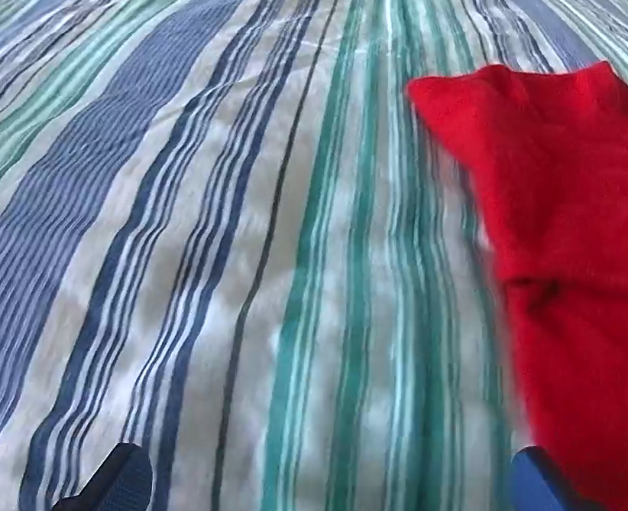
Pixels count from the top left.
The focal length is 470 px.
Question: In this image, which is closer: the point at (125, 341) or the point at (101, 237)?
Answer: The point at (125, 341).

Question: Which has more distance from the camera: the point at (224, 405) or the point at (0, 73)?
Answer: The point at (0, 73).

Question: Say the depth of the point at (86, 1). I need it in mm.
Answer: 370 millimeters.

Question: depth of the point at (422, 282)
I need it in mm.
Answer: 171 millimeters.

Question: What is the distance between the camera and the point at (391, 153) (mm)?
Answer: 223 millimeters.

Question: how far is it the point at (422, 282) to the point at (0, 73)
I need it in mm.
Answer: 338 millimeters.

